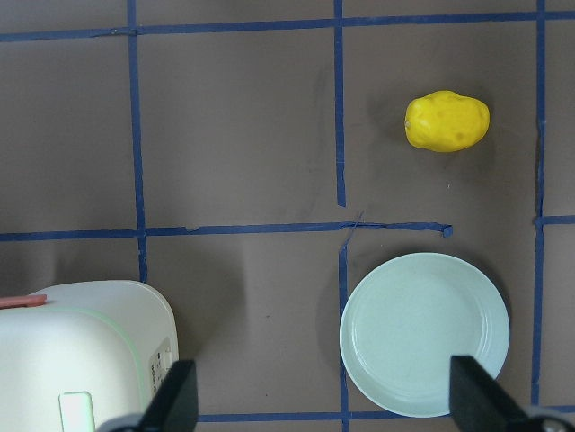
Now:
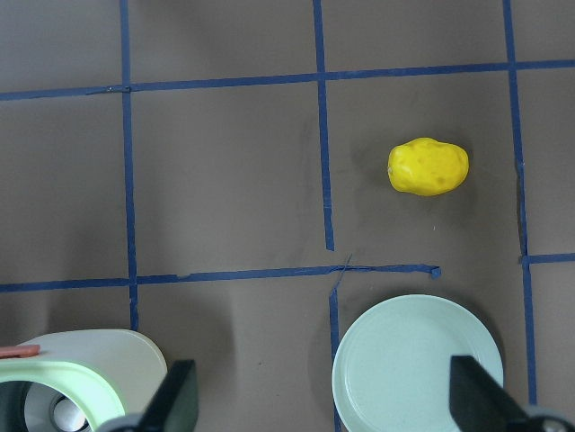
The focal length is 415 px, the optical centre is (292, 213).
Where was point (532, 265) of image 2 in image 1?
[546, 226]
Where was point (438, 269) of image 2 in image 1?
[450, 228]
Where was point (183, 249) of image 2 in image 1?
[192, 202]
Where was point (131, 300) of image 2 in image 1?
[140, 251]
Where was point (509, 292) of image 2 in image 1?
[521, 253]
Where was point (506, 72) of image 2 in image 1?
[534, 22]
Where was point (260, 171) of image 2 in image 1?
[272, 123]
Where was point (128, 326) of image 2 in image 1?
[137, 277]
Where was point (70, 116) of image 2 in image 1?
[73, 60]
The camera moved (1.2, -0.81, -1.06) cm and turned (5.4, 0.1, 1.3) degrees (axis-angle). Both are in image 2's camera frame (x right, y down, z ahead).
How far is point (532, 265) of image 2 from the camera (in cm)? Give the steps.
In image 1: (546, 226)
Lens distortion: small
Without the rotation = (546, 226) rotated by (-5.4, -0.1, -1.3) degrees = (547, 260)
Shift in x = 547 - 532 = 15 px
Pixels from centre = 547 - 292 = 255 px
Depth = (focal length * move right - pixels from centre * move ahead) / shift = (415 * 1.2 - 255 * (-1.06)) / 15 = (498 - (-270.3)) / 15 = 768.3 / 15 = 51.2 cm
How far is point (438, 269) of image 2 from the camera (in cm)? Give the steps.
In image 1: (450, 228)
Lens distortion: small
Without the rotation = (450, 228) rotated by (-5.4, -0.1, -1.3) degrees = (451, 264)
Shift in x = 451 - 438 = 13 px
Pixels from centre = 451 - 292 = 159 px
Depth = (focal length * move right - pixels from centre * move ahead) / shift = (415 * 1.2 - 159 * (-1.06)) / 13 = (498 - (-168.54)) / 13 = 666.54 / 13 = 51.3 cm
